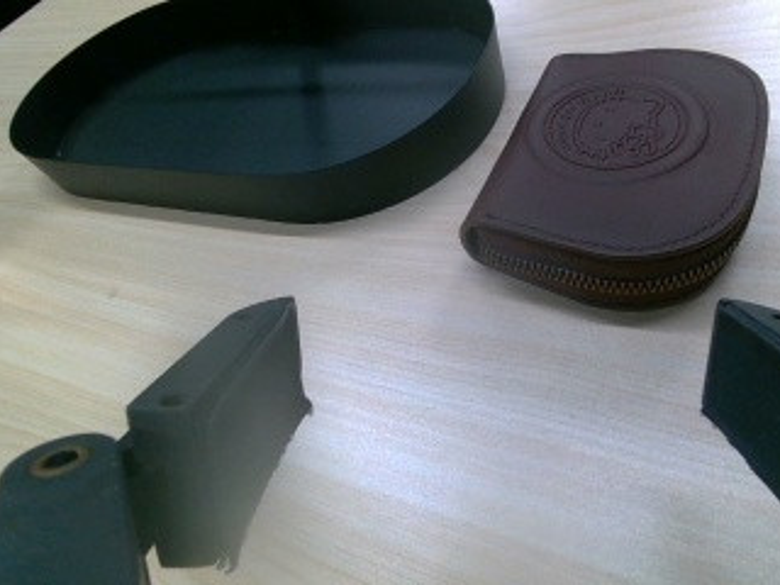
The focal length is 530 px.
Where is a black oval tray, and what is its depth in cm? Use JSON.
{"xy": [281, 110], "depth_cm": 29.0}
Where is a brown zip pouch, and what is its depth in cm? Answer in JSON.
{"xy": [608, 218], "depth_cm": 16.1}
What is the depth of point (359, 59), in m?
0.299
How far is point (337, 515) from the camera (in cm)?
15.5
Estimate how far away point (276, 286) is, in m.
0.215
